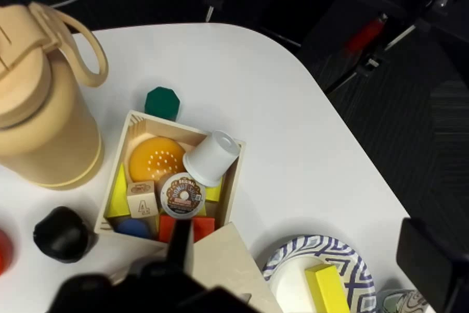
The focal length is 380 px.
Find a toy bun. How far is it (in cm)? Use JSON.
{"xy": [154, 158], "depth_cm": 43.2}
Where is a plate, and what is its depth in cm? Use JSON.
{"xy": [360, 278], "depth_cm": 47.2}
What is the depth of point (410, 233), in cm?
14.9
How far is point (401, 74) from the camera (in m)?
1.472
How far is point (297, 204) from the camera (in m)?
0.495
